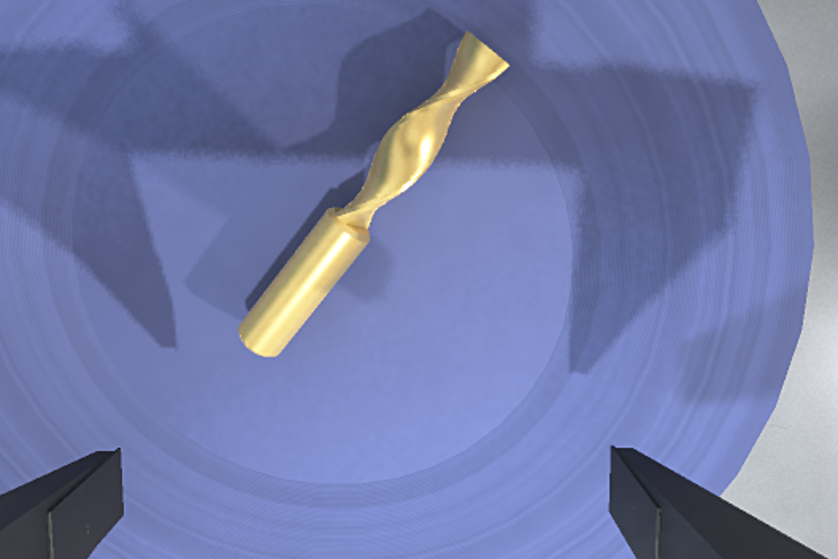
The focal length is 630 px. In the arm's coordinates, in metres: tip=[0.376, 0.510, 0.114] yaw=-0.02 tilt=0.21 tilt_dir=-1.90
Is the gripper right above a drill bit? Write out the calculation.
Drill bit: pixel (351, 223)
Going straight down, the gripper lands at: (387, 379)
Error right in the picture ≈ -0.006 m
Error up in the picture ≈ 0.047 m
Picture right, in the arm's axes = (cos(yaw), sin(yaw)) = (cos(-0.02), sin(-0.02)) = (1.000, -0.020)
Picture up, in the arm's axes = (-sin(yaw), cos(yaw)) = (0.020, 1.000)
Move = error right * picture right + error up * picture up = -0.006 * (1.000, -0.020) + 0.047 * (0.020, 1.000) = (-0.005, 0.047) m
Target = tip + move = (0.376, 0.510) + (-0.005, 0.047) = (0.371, 0.557) m
Distance to move = sqrt((-0.005)^2 + 0.047^2) = 0.047 m
Lined up (within 0.02 m)? 0.047 >= 0.02, so no
